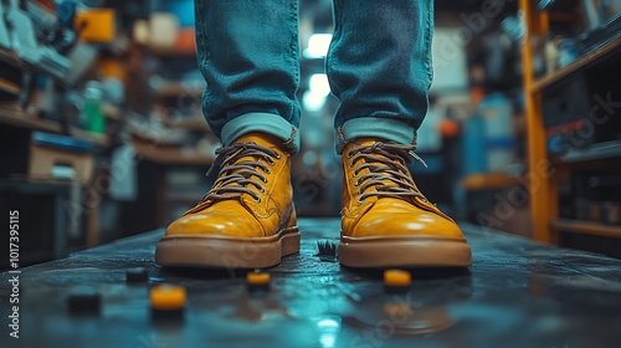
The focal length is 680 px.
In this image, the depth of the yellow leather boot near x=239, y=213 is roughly 32.3 inches.
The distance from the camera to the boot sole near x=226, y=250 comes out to 30.4 inches.
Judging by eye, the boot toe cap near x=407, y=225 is 30.6 inches from the camera.
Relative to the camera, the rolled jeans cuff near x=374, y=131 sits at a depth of 35.8 inches.
